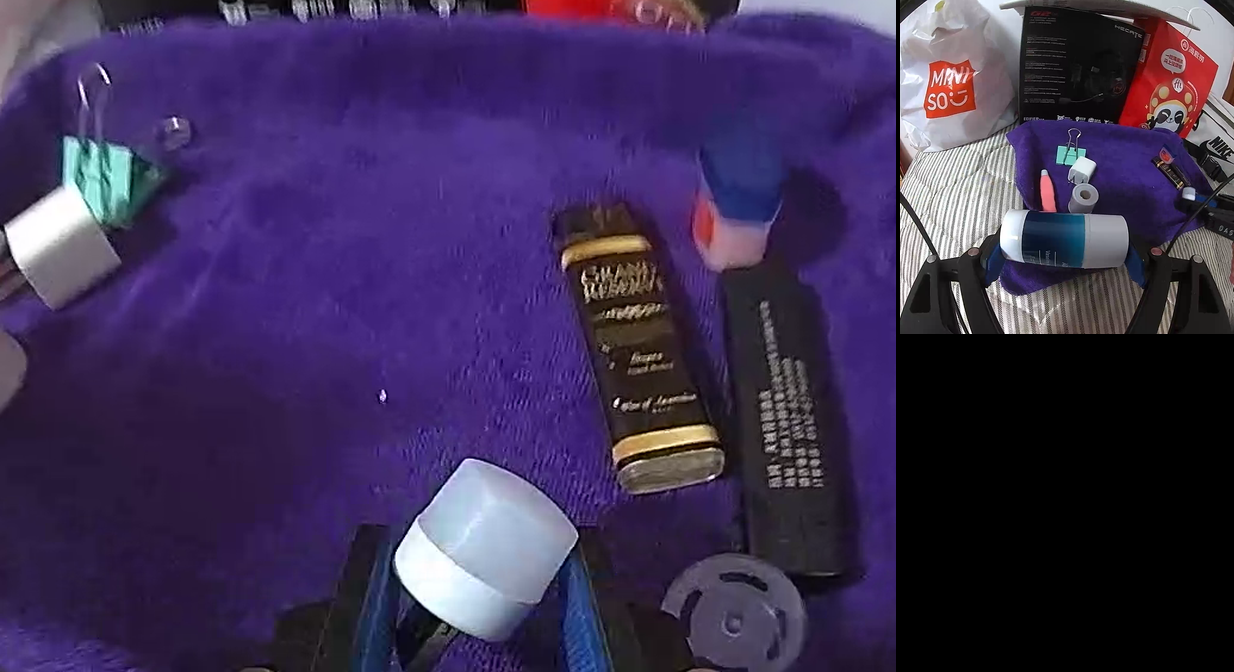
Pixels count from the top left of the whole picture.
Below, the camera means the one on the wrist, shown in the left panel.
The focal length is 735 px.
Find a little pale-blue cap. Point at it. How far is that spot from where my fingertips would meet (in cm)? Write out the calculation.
Where the fingertips would meet: at (484, 561), depth ≈ 12.9 cm
Little pale-blue cap: at (488, 544), depth ≈ 10.2 cm
Ahead = object depth - fingertip depth = 10.2 - 12.9 = -2.7 cm
Right of the fingertips ≈ 0.0 cm
Down from the fingertips ≈ -1.0 cm
Distance = sqrt(ahead^2 + right^2 + down^2) = sqrt((-2.7)^2 + 0.0^2 + (-1.0)^2) = 2.9 cm
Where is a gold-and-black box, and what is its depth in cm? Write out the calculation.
Pixel: (639, 346)
Opposite edges: (591, 358), (687, 333)
Apparent span = sqrt((687 - 591)^2 + (358 - 333)^2) = 99 px
Actual span ≈ 2.3 cm
Distance from the camera = focal length * actual span / apparent span = 735 * 2.3 / 99 = 17.1 cm
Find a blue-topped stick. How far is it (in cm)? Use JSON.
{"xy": [739, 202], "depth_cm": 15.7}
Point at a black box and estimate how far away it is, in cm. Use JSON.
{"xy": [793, 411], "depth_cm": 14.3}
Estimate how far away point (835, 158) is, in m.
0.188
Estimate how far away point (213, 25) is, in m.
0.237
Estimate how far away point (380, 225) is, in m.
0.206
